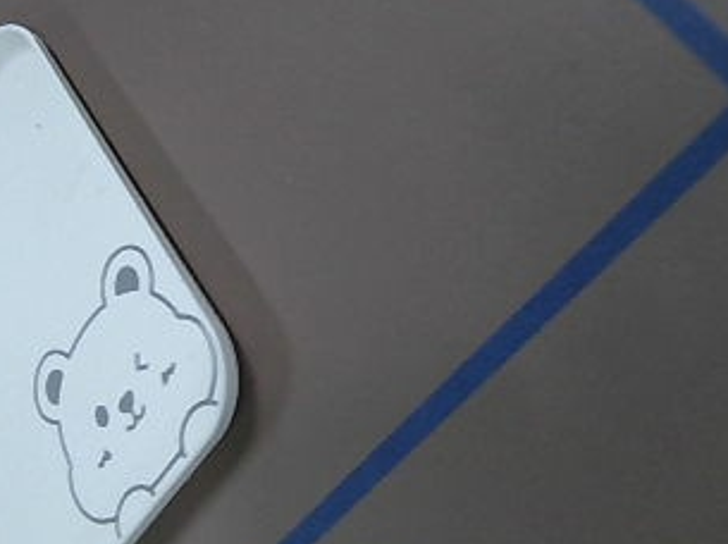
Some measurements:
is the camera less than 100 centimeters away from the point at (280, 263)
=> yes
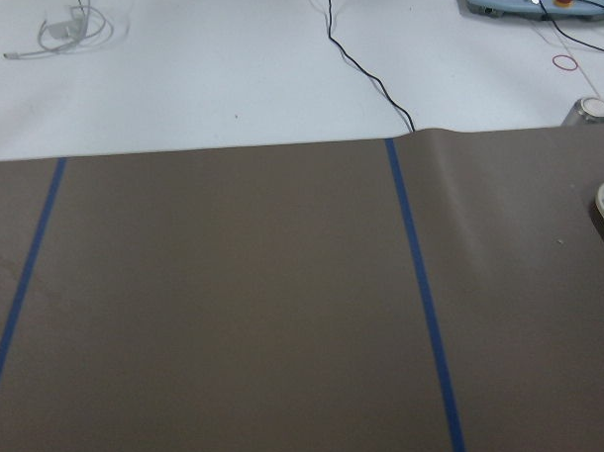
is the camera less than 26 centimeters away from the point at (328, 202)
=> no
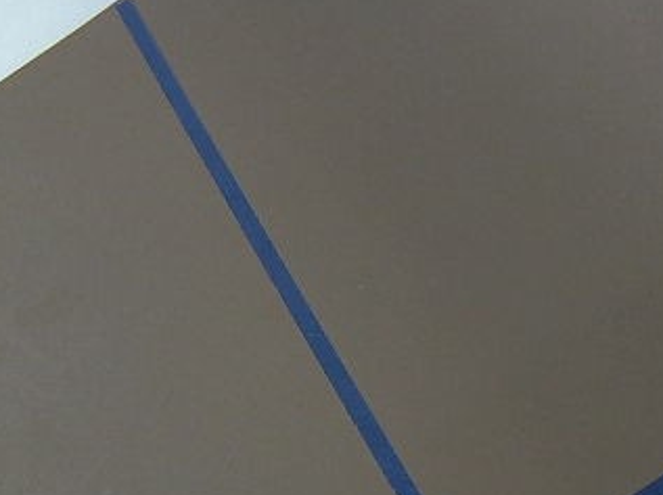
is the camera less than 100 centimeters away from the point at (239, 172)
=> yes
